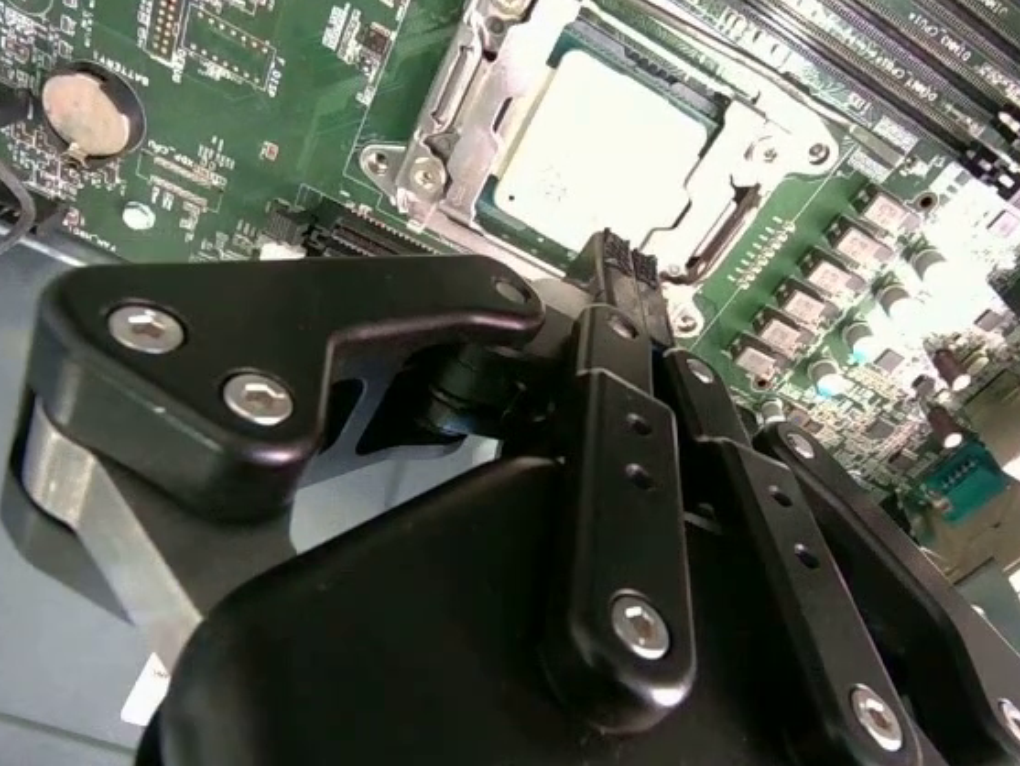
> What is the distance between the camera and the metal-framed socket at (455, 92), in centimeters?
16.8 cm
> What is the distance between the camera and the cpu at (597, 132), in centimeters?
17.1 cm
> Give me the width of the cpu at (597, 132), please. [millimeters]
44 mm
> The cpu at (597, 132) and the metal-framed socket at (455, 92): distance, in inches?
1.4 in
